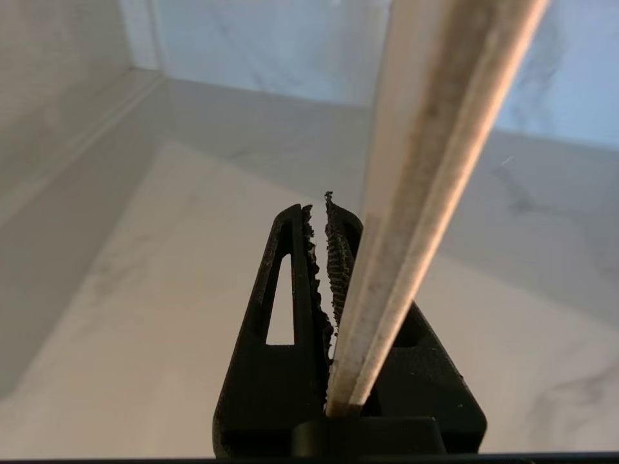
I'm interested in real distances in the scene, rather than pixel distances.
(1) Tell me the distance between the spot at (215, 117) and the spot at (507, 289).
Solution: 391 mm
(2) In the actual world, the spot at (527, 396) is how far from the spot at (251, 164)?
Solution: 336 mm
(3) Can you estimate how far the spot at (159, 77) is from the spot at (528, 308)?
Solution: 558 mm
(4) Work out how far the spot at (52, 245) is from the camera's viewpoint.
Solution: 363 mm
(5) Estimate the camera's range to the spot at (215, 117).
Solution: 535 mm
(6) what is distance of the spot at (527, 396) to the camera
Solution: 296 mm
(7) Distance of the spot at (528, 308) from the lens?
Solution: 351 mm
